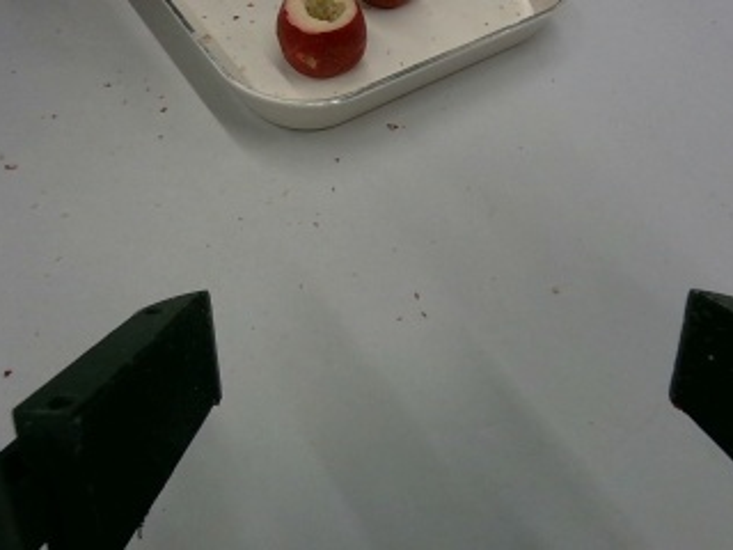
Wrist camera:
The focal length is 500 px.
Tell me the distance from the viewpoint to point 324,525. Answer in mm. 118 mm.
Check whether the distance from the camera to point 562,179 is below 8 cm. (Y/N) N.
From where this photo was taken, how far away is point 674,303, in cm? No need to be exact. 15 cm.
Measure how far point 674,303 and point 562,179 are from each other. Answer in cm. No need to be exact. 6 cm.
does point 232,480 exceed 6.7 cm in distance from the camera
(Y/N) Y.
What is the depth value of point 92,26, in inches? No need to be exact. 7 in.
